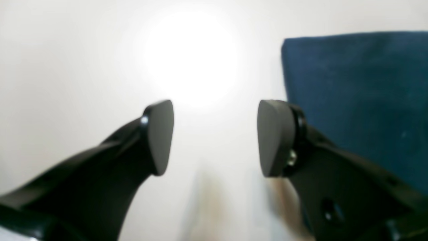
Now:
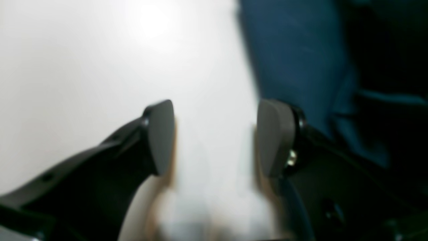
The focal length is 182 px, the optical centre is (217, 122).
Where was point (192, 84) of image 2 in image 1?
[227, 134]
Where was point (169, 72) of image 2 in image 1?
[212, 128]
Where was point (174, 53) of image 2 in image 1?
[213, 116]
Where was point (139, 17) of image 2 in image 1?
[190, 98]
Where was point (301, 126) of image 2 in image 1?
on the gripper
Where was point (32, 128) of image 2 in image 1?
hidden
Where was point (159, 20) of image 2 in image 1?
[202, 97]
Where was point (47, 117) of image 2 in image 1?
hidden
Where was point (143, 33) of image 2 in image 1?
[194, 107]
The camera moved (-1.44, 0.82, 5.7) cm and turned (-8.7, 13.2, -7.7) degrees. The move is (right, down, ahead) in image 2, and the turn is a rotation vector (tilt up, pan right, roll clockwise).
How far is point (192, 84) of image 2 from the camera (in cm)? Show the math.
Match in image 1: (227, 134)
Lens distortion: small
Corrected for the turn = (227, 134) rotated by (8.7, -13.2, 7.7) degrees = (185, 105)
Disparity in y = 105 − 84 = 21 px
Pixels from centre = 105 − 122 = -17 px
Depth = (focal length × move down − pixels from centre × move ahead) ÷ disparity = (182 × 0.82 − (-17) × 5.7) ÷ 21 = (149.24 − (-96.9)) ÷ 21 = 246.14 ÷ 21 = 11.7 cm
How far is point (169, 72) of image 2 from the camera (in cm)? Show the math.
Match in image 1: (212, 128)
Lens distortion: small
Corrected for the turn = (212, 128) rotated by (8.7, -13.2, 7.7) degrees = (170, 96)
Disparity in y = 96 − 72 = 24 px
Pixels from centre = 96 − 122 = -26 px
Depth = (focal length × move down − pixels from centre × move ahead) ÷ disparity = (182 × 0.82 − (-26) × 5.7) ÷ 24 = (149.24 − (-148.2)) ÷ 24 = 297.44 ÷ 24 = 12.4 cm
